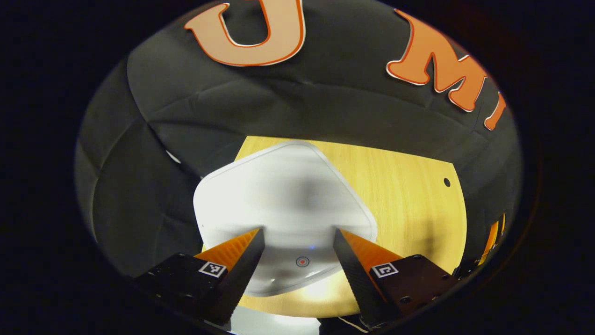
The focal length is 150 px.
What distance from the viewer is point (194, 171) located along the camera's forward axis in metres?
0.602

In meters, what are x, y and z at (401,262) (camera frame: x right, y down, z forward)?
(0.072, 0.073, 0.063)

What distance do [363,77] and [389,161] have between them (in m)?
0.344

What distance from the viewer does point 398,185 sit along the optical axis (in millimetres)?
415

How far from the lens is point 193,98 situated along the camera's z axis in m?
0.345

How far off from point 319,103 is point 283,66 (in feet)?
0.483

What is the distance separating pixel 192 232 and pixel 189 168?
1.151ft

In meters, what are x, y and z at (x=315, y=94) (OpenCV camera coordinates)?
(0.046, -0.210, 0.335)

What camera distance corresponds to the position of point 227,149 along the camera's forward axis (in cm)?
54.7

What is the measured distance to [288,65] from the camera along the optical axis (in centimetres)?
26.1

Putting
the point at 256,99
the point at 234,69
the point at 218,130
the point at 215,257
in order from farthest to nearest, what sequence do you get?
the point at 218,130 > the point at 256,99 > the point at 234,69 > the point at 215,257

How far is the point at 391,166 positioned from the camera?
1.493 ft

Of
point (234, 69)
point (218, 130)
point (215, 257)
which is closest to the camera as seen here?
point (215, 257)

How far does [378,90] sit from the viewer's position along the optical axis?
280 millimetres

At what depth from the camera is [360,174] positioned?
447 mm

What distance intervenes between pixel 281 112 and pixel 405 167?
1.581ft

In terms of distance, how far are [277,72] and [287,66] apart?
0.028m

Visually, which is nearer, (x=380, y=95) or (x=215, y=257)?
(x=215, y=257)

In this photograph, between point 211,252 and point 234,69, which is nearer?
point 211,252

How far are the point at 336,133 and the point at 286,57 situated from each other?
30.6 centimetres

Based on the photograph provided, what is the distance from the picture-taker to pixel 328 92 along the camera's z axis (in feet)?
1.065

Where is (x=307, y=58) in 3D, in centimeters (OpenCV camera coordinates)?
(2.2, -26.5, 24.0)

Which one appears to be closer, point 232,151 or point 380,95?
point 380,95
